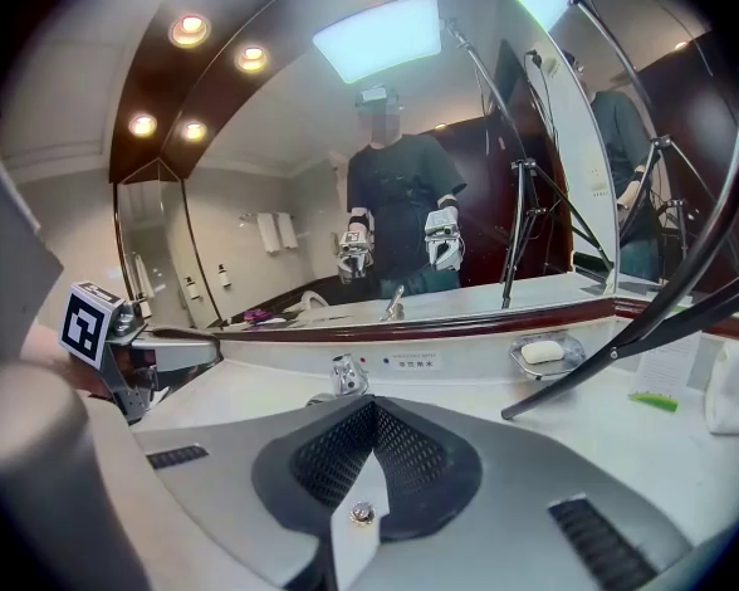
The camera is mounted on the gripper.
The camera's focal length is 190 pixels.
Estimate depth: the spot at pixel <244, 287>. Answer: 4.6ft
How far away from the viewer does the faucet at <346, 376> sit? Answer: 0.9ft
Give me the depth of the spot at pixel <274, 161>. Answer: 5.2ft
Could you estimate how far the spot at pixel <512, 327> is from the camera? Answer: 0.8ft
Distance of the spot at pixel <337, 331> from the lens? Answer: 1.3ft
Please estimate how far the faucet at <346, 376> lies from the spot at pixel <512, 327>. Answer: 0.9ft
